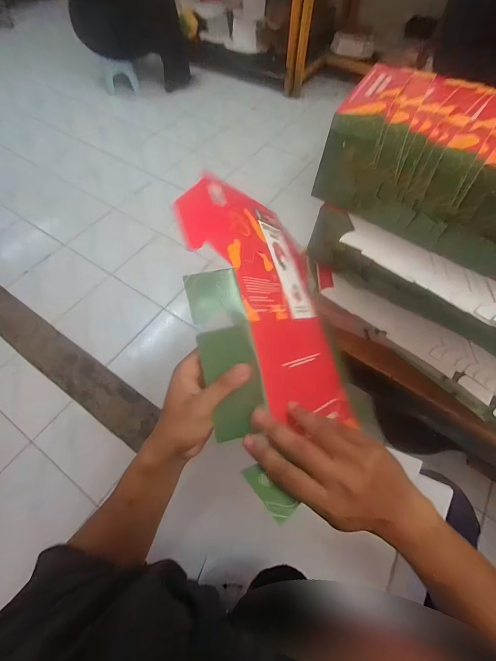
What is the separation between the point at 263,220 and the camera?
0.404 meters

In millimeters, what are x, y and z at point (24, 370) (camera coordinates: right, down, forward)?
(-755, 136, 977)

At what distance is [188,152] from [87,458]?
67.95 inches

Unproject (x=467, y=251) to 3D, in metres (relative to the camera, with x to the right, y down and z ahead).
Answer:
(0.260, -0.093, 0.342)

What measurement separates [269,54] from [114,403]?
2474 mm

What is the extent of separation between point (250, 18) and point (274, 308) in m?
2.650

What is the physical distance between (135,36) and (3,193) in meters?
1.354

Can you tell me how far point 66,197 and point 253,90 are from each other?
152.6 cm

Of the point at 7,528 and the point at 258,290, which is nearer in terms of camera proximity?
the point at 258,290

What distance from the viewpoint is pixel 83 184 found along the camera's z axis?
1635 mm

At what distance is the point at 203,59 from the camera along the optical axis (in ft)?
7.004

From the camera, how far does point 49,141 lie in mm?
1718

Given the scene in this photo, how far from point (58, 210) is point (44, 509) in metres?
1.397

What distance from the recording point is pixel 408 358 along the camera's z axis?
1.505 ft

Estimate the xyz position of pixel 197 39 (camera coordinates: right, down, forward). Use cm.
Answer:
(-36.3, -209.3, 207.5)

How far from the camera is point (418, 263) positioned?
37.5cm

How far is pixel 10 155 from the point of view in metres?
1.647

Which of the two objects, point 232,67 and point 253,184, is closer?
point 253,184

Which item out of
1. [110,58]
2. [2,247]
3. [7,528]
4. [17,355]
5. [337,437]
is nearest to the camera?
[337,437]

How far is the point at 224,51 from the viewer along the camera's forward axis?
2076mm

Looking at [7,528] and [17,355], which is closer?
[7,528]

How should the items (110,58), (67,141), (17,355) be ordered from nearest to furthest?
(17,355) < (67,141) < (110,58)

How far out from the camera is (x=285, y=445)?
25.1 centimetres
